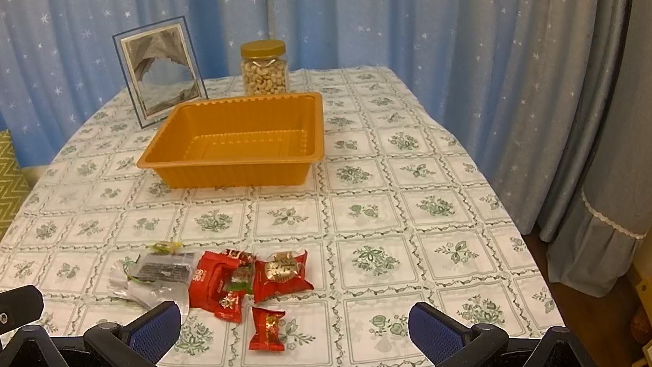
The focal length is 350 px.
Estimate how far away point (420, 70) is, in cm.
99.4
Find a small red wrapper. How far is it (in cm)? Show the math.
Position in the image: (265, 339)
Edge pixels: (266, 350), (268, 309)
Span in pixels = sqrt((268 - 266)**2 + (350 - 309)**2) = 41 px
Real span ~ 3.9 cm
Distance = focal length * real span / span in pixels = 350 * 3.9 / 41 = 33.3 cm
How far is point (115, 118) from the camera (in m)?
0.768
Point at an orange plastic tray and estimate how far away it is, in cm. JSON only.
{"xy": [244, 141], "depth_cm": 61.2}
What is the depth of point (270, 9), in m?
0.826
